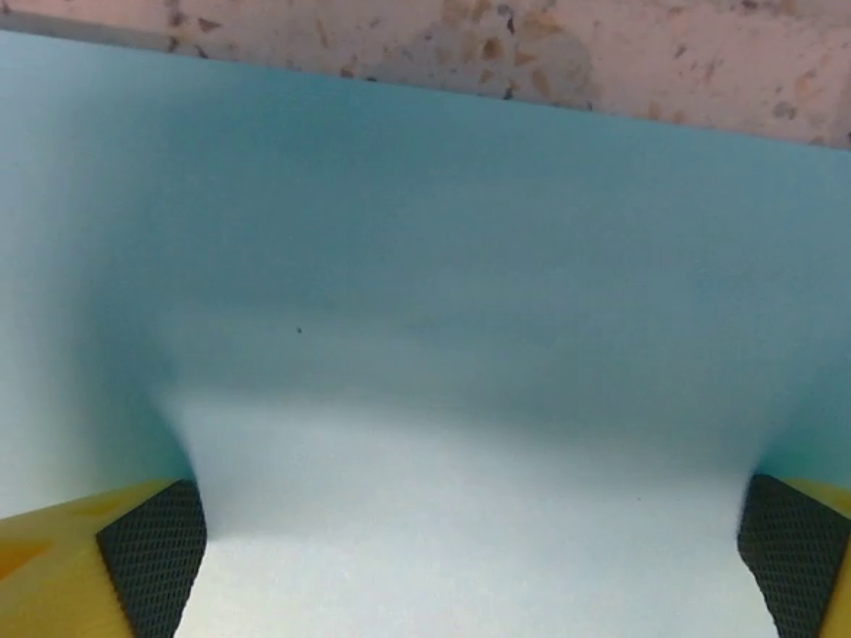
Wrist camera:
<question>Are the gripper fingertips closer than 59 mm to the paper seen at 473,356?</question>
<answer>Yep</answer>
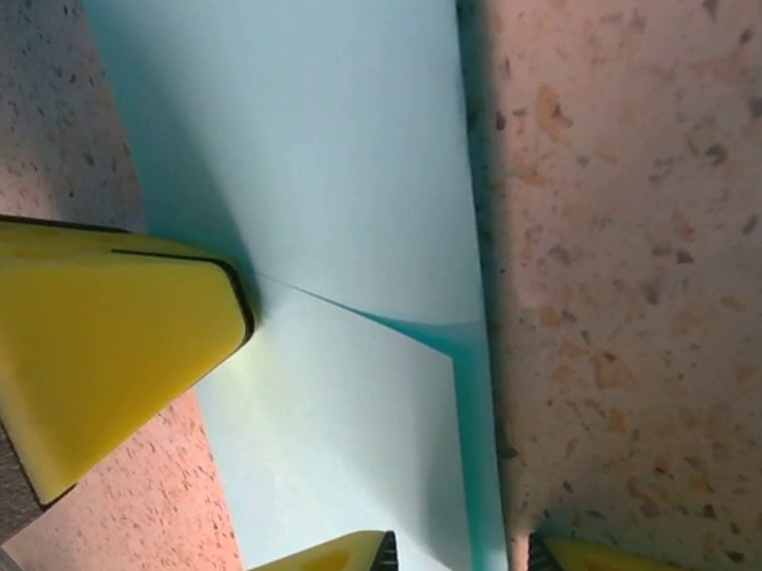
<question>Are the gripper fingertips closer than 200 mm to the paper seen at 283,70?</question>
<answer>Yep</answer>
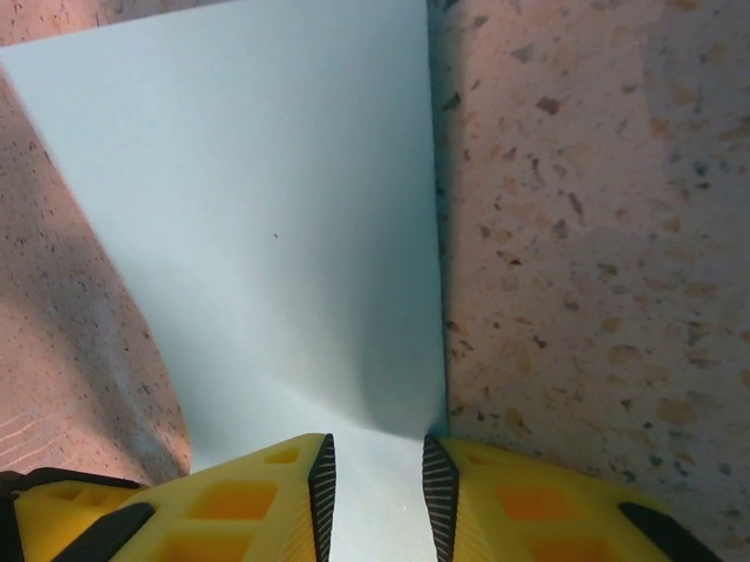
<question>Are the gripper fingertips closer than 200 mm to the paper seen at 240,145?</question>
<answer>Yep</answer>
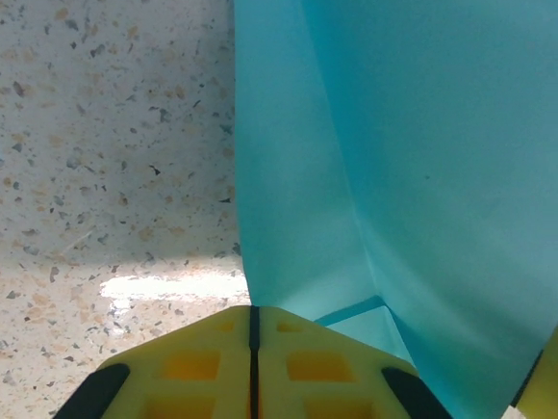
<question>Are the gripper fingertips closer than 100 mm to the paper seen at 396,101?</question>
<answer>Yep</answer>
